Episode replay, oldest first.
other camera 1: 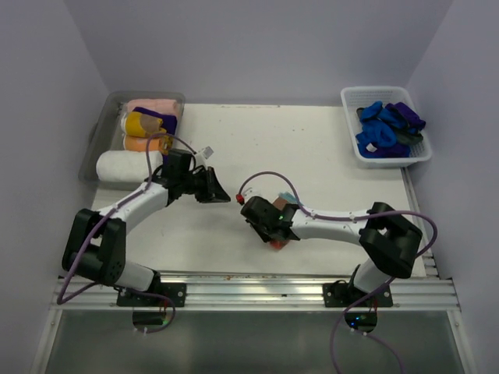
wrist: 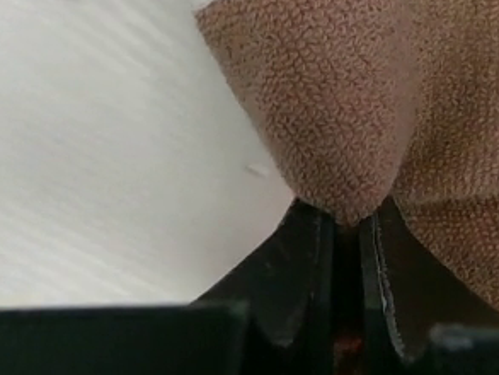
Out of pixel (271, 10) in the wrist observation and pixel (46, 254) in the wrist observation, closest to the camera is pixel (271, 10) in the wrist observation.
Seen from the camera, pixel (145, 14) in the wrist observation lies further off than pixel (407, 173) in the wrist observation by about 2.2 centimetres.
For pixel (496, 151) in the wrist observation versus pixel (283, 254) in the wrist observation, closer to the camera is pixel (283, 254) in the wrist observation.
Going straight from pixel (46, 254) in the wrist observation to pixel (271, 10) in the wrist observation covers 10.6 centimetres.
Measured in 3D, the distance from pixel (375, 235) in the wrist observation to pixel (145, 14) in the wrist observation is 7.8 centimetres.
